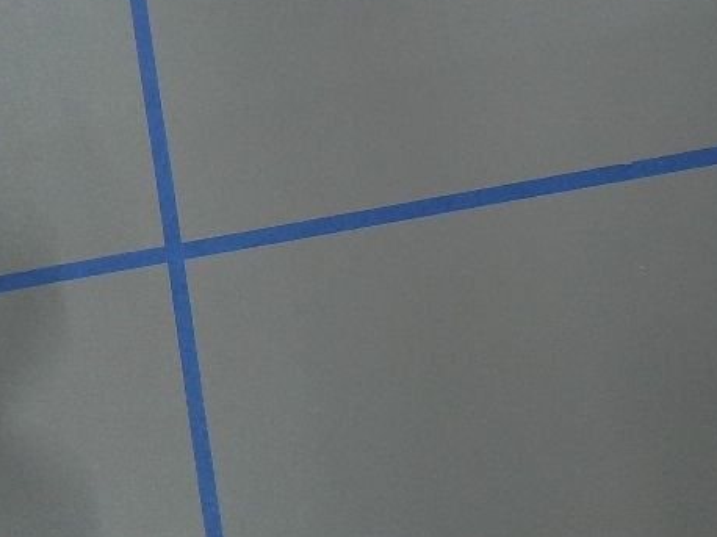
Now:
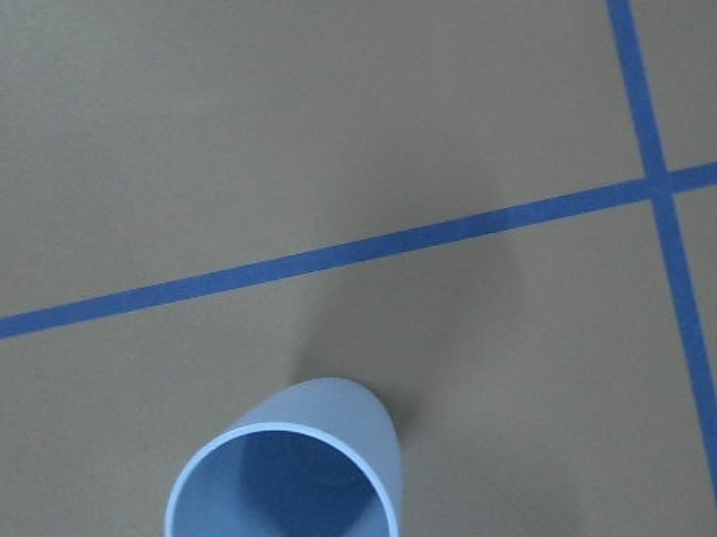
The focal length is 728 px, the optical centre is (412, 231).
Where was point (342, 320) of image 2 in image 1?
out of view
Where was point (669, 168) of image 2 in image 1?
[183, 239]
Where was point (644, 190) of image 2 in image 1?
[163, 255]
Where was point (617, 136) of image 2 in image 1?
[145, 214]
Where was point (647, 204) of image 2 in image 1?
[164, 266]
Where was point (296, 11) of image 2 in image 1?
out of view
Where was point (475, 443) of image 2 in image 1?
[19, 453]
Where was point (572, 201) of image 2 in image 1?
[108, 261]
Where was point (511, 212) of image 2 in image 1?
[62, 267]
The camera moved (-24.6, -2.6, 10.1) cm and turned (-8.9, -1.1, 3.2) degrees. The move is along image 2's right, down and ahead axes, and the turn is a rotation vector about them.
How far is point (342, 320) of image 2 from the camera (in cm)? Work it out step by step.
Match in image 1: out of view, so can't triangulate
Depth by eye ≈ 34.7 cm
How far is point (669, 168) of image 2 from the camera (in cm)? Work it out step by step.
Match in image 1: (183, 239)
Lens distortion: small
With the camera's turn undone = (183, 239) rotated by (8.9, 1.1, -3.2) degrees = (194, 138)
Shift in x = 194 - 669 = -475 px
Pixels from centre = 194 - 412 = -218 px
Depth = (focal length · move right - pixels from centre · move ahead) / shift = (728 · (-24.6) - (-218) · 10.1) / (-475) = (-17908.8 - (-2201.8)) / (-475) = -15707 / (-475) = 33.1 cm
